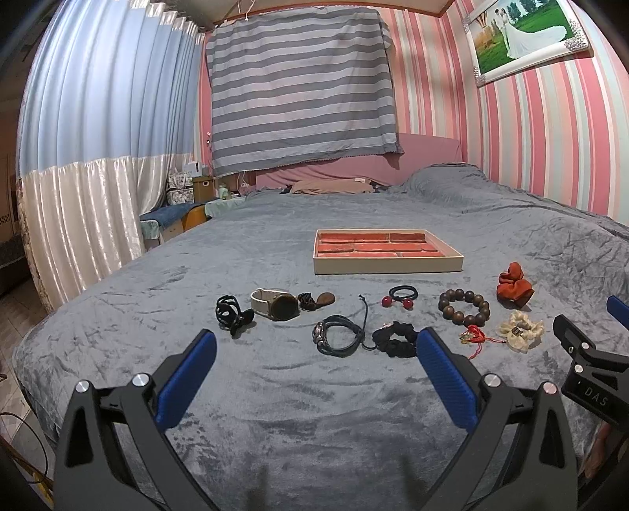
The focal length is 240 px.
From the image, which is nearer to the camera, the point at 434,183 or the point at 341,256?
the point at 341,256

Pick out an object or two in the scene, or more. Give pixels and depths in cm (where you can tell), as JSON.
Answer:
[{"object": "pink headboard", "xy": [413, 155], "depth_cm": 195.4}, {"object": "wooden bead bracelet", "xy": [464, 310]}, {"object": "striped hanging cloth", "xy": [298, 90], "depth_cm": 180.5}, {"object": "black scrunchie", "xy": [395, 342], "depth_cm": 26.4}, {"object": "watch", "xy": [274, 304], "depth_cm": 34.5}, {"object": "cluttered side table", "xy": [171, 215], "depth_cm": 172.2}]

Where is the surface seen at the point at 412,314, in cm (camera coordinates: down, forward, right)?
(8.5, 33.9, 14.7)

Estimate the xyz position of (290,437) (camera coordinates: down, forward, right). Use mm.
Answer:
(155, 167, -21)

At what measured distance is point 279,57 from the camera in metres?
1.673

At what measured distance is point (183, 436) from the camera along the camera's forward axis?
152mm

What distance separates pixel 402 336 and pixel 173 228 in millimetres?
1988

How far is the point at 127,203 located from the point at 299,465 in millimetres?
1817

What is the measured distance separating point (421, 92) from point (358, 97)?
0.703 metres

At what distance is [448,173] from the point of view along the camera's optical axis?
1.642 m

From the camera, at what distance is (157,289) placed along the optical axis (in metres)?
0.431

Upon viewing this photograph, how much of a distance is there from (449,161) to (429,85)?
83.0 cm

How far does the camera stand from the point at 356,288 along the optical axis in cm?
42.3

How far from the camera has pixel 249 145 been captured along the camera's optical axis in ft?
6.588

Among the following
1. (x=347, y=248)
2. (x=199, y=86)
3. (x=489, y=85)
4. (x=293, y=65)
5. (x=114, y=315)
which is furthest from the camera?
(x=199, y=86)

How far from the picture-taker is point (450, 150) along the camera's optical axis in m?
1.908

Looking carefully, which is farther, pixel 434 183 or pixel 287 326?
pixel 434 183

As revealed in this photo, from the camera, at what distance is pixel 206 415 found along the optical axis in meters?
0.181
